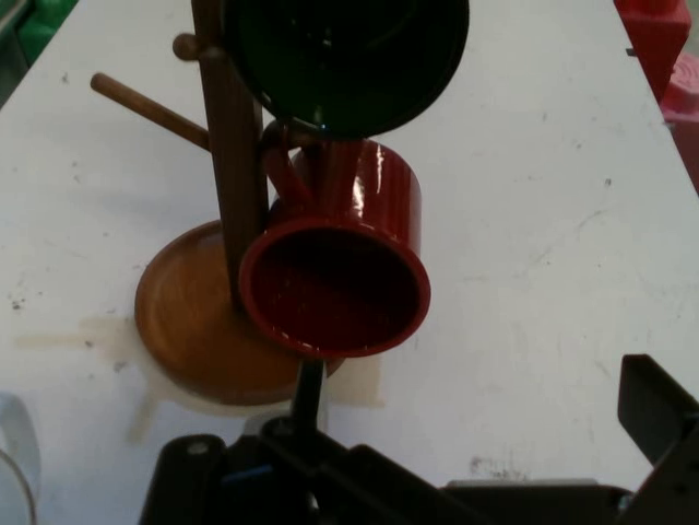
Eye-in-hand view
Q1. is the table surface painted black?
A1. no, the table surface is white.

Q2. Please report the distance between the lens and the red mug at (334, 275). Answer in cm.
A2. 41.5 centimeters.

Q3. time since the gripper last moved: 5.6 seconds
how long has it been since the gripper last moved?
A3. it's been 5.6 seconds since the gripper last moved.

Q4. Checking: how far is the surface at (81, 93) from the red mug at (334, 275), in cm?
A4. The distance is about 34.8 centimeters.

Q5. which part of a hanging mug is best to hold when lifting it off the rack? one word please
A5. handle

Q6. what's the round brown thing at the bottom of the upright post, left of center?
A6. it's the wooden base of the mug rack.

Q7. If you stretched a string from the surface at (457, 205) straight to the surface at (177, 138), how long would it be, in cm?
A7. Estimated: 24.6 centimeters.

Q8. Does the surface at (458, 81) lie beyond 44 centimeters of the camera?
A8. yes

